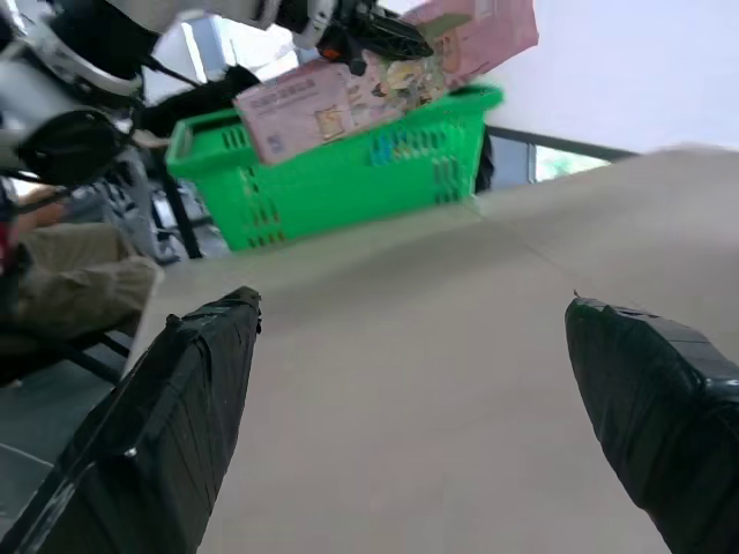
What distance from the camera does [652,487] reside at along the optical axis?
0.070 meters

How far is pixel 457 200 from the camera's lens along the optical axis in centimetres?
58.7

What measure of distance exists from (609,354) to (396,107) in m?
0.364

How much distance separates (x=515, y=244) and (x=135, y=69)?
366 mm

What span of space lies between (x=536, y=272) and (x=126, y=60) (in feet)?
1.196

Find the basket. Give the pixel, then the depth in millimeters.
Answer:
[348,172], 537 millimeters

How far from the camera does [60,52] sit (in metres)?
0.297

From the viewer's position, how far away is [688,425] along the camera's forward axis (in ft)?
0.206

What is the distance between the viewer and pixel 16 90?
0.980 ft

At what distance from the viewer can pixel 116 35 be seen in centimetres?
29.8

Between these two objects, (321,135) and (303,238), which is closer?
(321,135)

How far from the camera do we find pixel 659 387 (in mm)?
68

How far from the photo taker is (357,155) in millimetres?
529

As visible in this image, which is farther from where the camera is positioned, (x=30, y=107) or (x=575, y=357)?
(x=30, y=107)

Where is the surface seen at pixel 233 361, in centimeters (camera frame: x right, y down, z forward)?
(-2.4, 1.6, 8.4)

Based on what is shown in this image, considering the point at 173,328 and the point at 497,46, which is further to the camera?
the point at 497,46

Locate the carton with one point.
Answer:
(381, 68)

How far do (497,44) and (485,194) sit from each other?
212 mm

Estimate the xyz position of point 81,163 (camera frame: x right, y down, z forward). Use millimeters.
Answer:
(-204, -82, 327)
